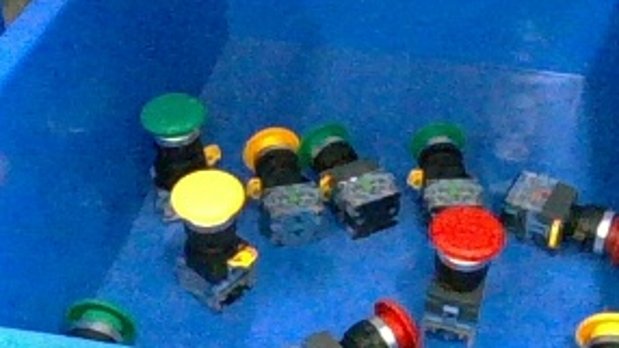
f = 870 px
To grasp the yellow button seen at (206, 197), what opening width is needed in m? Tell me briefly. -> 0.041 metres
How much distance lies between the yellow button seen at (206, 197) and the red button seen at (466, 238), point to point in m? Tell me briefly. -> Somewhere around 0.139 metres.
